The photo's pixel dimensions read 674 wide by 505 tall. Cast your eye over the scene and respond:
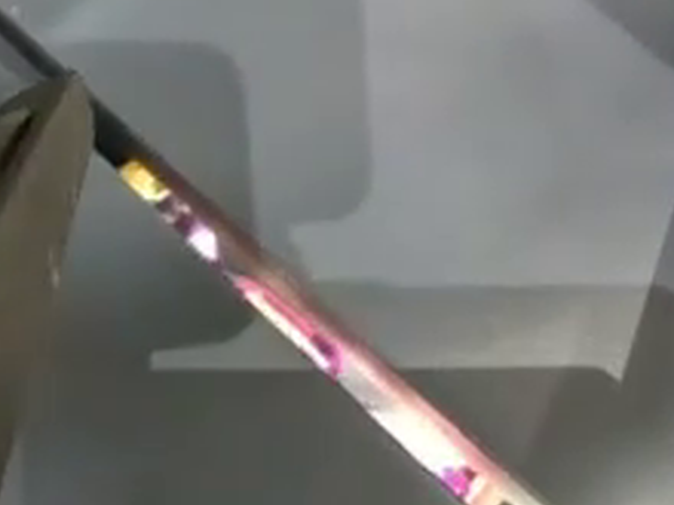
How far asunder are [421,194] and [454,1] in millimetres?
32

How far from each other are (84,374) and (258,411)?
0.081 ft

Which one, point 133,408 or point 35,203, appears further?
point 133,408

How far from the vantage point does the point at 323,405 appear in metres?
0.143

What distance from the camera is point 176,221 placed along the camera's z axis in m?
0.149

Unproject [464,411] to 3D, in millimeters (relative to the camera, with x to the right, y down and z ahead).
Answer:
(18, 22, 142)

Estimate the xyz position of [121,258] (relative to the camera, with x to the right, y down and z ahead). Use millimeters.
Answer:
(-31, 1, 148)

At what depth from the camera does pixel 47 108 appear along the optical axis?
4.64 inches

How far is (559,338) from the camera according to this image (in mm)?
144

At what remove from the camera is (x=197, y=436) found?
0.143 meters

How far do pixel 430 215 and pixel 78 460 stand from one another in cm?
5.9

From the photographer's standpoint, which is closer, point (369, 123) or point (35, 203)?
point (35, 203)

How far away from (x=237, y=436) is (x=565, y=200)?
0.058 meters

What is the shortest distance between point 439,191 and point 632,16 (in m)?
0.042

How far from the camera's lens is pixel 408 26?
15.5 cm

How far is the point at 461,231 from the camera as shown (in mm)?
148

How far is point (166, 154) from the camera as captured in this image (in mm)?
151

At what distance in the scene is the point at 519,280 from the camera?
0.146m

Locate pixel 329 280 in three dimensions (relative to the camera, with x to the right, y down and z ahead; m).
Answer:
(-0.001, 0.004, 0.147)

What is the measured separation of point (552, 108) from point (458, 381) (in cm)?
4.4
